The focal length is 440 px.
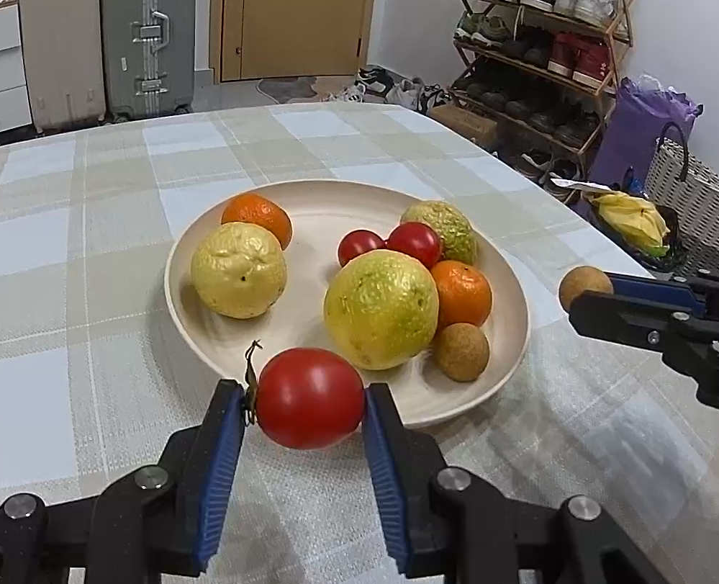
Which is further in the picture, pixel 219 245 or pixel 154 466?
pixel 219 245

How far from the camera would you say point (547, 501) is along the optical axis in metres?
0.17

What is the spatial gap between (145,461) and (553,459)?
0.18m

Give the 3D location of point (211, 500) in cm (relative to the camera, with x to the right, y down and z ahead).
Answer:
(-2.8, 4.2, 7.7)

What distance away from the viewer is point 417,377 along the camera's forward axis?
0.702 feet

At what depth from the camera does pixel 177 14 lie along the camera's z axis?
1.25m

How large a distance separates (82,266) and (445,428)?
0.745ft

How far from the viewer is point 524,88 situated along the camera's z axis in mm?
1553

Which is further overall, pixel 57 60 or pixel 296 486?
pixel 57 60

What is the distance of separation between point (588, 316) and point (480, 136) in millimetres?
1475

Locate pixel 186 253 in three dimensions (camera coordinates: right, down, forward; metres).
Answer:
(-0.094, -0.021, 0.227)

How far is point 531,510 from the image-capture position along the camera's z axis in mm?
78

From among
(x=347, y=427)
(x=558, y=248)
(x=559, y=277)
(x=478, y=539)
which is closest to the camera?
(x=478, y=539)

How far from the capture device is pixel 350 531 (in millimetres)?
153

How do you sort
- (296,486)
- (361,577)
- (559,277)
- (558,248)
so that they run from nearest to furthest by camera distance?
(361,577)
(296,486)
(559,277)
(558,248)

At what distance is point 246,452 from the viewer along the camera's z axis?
170 millimetres

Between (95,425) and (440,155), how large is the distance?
1.339ft

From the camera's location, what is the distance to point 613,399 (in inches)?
8.94

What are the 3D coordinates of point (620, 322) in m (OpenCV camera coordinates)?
(0.103, 0.012, 0.152)

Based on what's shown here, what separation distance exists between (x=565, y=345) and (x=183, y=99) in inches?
65.51

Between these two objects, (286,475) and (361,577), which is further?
(286,475)

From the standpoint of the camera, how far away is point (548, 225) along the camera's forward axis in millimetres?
376

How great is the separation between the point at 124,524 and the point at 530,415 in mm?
198
